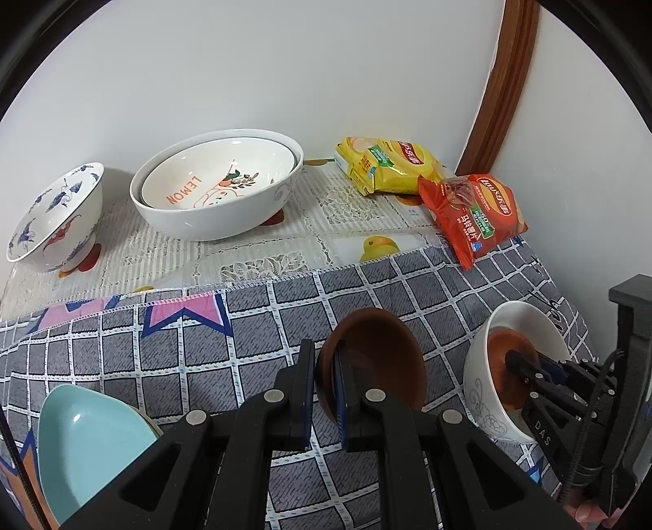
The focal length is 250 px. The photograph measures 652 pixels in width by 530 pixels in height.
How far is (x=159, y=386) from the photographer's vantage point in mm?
149

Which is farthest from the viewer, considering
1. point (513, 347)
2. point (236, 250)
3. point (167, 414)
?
point (236, 250)

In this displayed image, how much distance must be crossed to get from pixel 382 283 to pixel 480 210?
16.9cm

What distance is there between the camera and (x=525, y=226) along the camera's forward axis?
0.978 ft

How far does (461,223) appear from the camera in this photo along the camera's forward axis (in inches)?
9.60

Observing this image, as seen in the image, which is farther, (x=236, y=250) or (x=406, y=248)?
(x=406, y=248)

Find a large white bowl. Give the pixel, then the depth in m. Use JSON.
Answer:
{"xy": [228, 228], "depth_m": 0.211}

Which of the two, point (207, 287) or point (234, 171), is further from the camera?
point (234, 171)

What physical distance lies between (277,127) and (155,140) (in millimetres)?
183

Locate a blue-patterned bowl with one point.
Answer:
(53, 216)

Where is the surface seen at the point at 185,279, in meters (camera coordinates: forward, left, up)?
(0.202, 0.123, 0.004)

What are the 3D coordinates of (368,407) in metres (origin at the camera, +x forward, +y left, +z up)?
(0.072, -0.015, -0.040)

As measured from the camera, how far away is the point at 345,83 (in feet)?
0.95

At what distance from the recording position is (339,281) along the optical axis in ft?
0.73

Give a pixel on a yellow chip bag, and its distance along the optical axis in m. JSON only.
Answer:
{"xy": [387, 167], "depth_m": 0.293}

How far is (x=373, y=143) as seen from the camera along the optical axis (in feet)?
1.01

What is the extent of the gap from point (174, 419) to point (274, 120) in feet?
1.24

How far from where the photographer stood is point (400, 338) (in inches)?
5.25

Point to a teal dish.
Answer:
(89,440)

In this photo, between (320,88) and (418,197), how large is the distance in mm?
224

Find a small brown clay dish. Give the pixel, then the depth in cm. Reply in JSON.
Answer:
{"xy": [379, 358], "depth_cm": 13.7}

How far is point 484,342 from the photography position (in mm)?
143
